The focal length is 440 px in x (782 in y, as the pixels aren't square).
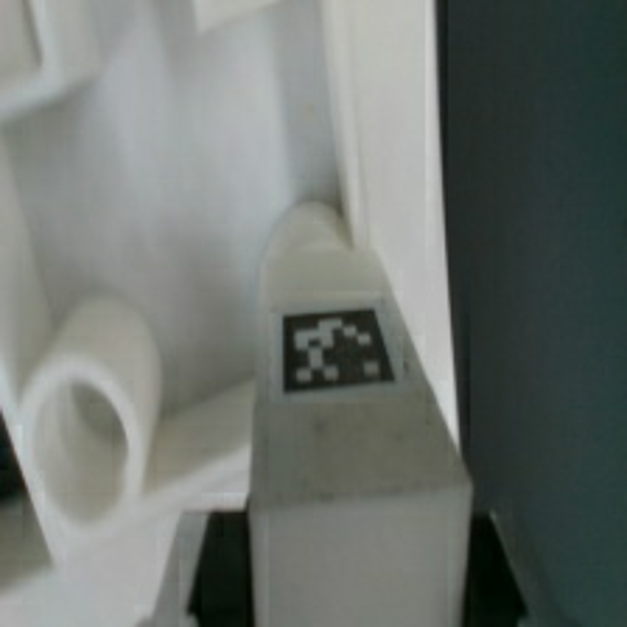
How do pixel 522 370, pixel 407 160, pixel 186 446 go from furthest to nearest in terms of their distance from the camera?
pixel 522 370, pixel 186 446, pixel 407 160

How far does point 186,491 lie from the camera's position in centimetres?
13.0

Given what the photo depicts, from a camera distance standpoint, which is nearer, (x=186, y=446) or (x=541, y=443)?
(x=186, y=446)

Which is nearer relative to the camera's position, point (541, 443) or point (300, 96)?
point (300, 96)

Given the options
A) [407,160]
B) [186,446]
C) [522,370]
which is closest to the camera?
[407,160]

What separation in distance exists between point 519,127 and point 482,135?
1.2 centimetres

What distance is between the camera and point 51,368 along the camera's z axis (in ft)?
0.386

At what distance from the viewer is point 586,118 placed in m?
0.148

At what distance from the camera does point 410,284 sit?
0.122m

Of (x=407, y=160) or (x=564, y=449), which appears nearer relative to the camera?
(x=407, y=160)

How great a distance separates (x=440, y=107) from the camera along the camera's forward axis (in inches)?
5.61

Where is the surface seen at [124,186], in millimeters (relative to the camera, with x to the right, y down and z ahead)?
(-59, -21, 135)

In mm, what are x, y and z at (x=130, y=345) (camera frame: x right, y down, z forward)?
(-55, 6, 131)

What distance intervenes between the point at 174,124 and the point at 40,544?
8.1cm

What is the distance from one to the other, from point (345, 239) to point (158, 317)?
0.210 feet

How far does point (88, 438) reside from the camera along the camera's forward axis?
0.462ft

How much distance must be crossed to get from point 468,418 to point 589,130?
0.069 metres

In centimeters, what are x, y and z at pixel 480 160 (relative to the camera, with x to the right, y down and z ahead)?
(5.4, -2.8, 14.7)

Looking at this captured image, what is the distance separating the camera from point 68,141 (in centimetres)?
13.0

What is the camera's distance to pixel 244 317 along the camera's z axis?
0.147 meters

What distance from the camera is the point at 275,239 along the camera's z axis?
137mm

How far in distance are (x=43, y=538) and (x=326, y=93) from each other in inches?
4.50

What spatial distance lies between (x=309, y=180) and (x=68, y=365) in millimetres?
74
